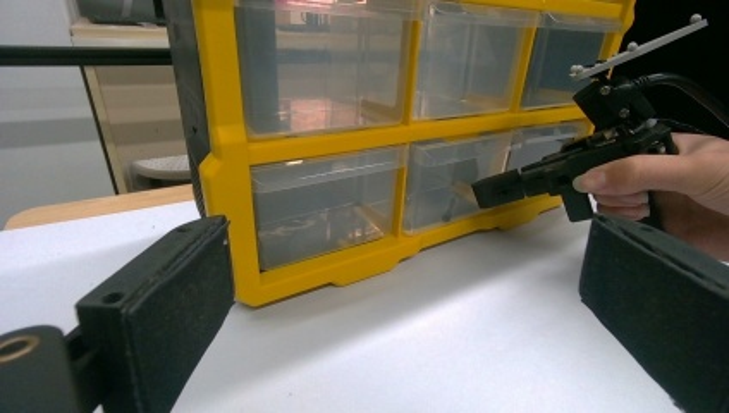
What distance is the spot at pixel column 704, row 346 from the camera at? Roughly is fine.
6 cm.
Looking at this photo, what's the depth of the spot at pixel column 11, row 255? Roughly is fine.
31 cm.
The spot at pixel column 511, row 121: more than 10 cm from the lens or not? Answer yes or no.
Yes.
